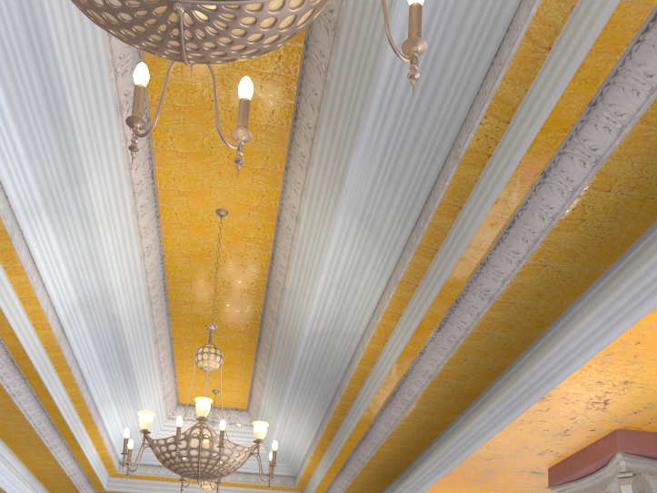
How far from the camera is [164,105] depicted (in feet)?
17.2

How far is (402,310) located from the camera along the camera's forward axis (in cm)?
556

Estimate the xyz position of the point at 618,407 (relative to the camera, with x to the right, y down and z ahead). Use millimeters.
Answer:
(1734, 935, 4651)

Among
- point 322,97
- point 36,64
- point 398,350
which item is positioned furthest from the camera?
point 398,350

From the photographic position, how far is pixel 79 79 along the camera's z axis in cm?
448

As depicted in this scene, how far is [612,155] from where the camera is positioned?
3609 mm

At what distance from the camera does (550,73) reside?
355 centimetres

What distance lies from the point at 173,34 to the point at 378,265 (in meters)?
3.85

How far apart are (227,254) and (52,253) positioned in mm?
1538

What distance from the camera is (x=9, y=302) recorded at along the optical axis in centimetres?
550

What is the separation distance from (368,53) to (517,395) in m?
2.08

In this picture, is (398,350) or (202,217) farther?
(202,217)

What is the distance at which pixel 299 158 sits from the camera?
5.43 metres

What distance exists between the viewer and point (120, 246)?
19.6 feet

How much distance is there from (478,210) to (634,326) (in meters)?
1.01

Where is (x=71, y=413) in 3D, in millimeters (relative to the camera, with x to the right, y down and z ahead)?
(-2597, 1608, 7672)

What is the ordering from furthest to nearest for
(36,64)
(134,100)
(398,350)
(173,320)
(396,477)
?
(396,477) → (173,320) → (398,350) → (36,64) → (134,100)

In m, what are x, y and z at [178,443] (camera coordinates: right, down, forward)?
(-0.94, 1.18, 4.74)

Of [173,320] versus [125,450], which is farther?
[173,320]

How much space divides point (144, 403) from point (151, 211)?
3332 millimetres

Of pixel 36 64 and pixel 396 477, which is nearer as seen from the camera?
pixel 36 64

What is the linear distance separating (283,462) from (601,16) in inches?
326

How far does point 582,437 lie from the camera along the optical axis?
17.0 ft
